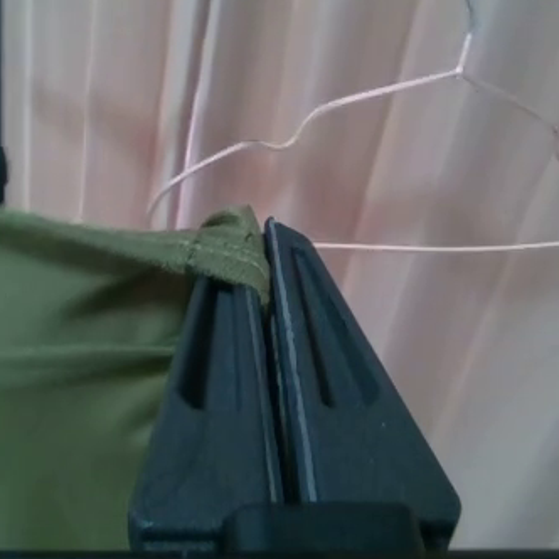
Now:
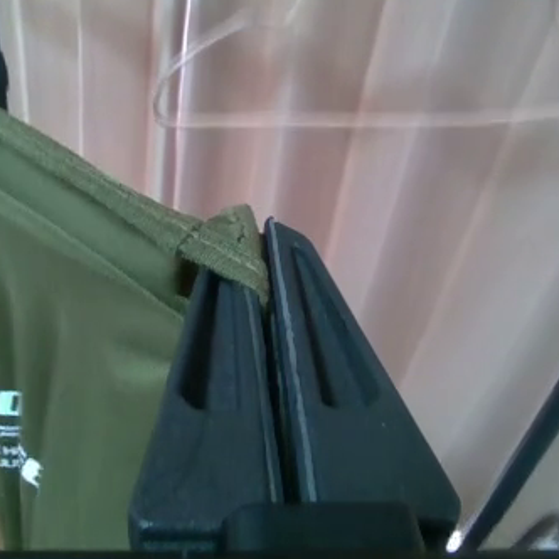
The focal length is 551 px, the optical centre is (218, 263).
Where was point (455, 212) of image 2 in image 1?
[458, 329]
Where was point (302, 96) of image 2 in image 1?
[303, 204]
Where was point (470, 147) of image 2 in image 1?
[473, 265]
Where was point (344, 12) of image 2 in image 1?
[348, 126]
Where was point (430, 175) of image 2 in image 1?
[432, 290]
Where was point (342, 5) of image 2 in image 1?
[346, 120]
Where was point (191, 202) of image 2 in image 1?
hidden
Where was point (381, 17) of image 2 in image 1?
[384, 133]
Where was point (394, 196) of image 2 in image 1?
[395, 308]
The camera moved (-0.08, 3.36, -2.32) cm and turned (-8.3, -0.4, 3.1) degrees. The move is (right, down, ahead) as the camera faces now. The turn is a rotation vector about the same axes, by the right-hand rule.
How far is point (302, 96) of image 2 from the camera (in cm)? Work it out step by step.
Match in image 1: (303, 204)
Lens distortion: small
Corrected for the turn = (303, 204) rotated by (8.3, 0.4, -3.1) degrees = (304, 117)
Disparity in y = 117 - 96 = 21 px
Pixels from centre = 117 - 263 = -146 px
Depth = (focal length * move down - pixels from centre * move ahead) / disparity = (551 * 3.36 - (-146) * (-2.32)) / 21 = (1851.36 - 338.72) / 21 = 1512.64 / 21 = 72.0 cm
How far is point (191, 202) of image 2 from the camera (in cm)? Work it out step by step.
Match in image 1: hidden, so can't triangulate
Estimated depth: about 89.4 cm
